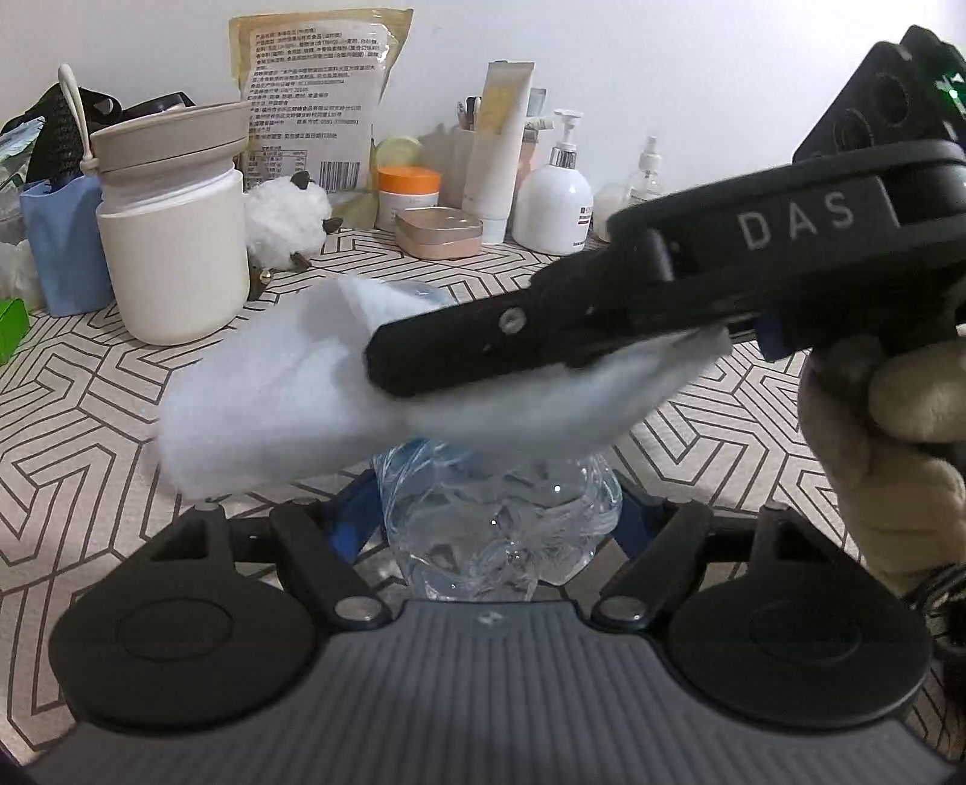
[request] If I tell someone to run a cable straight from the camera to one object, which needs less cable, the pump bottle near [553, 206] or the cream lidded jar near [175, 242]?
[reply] the cream lidded jar
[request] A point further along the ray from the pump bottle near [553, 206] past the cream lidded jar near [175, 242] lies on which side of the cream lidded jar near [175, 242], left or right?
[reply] left
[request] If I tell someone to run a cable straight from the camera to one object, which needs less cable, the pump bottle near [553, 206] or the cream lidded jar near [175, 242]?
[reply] the cream lidded jar
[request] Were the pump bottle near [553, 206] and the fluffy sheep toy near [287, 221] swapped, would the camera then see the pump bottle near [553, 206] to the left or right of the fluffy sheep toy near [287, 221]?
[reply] left
